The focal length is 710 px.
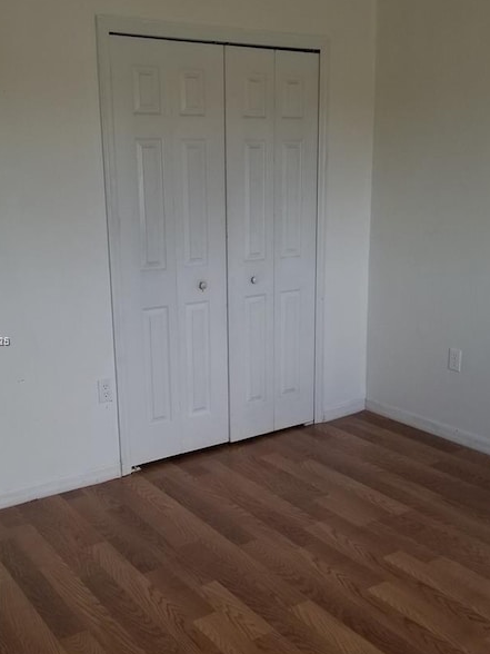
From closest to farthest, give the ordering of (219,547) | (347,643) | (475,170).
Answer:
(347,643)
(219,547)
(475,170)

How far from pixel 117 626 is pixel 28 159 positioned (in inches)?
72.1

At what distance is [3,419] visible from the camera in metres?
3.03

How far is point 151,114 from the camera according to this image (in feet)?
10.5

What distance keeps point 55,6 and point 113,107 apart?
45 centimetres

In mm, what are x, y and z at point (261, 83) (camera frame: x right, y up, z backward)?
(80, 1183, -3513)

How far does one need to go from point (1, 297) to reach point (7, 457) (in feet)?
2.31

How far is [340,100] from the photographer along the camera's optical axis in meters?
3.84

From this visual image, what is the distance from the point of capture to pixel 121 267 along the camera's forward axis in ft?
10.6

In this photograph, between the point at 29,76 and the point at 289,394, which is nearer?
the point at 29,76

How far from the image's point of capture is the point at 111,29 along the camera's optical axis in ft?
9.92

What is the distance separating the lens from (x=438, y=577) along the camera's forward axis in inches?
100

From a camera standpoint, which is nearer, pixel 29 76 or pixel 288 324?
pixel 29 76

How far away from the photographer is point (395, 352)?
13.4 feet

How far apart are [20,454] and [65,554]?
59cm

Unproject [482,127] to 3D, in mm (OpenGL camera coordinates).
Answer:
(1124, 943, -3443)

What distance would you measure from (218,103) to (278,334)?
122 cm

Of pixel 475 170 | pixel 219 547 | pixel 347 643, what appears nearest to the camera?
pixel 347 643

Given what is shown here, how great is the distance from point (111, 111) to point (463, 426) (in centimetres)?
234

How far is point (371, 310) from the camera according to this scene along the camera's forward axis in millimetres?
4203

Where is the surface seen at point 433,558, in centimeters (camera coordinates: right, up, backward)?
(70, -86, -266)

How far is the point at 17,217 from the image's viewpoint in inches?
115

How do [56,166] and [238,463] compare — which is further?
[238,463]
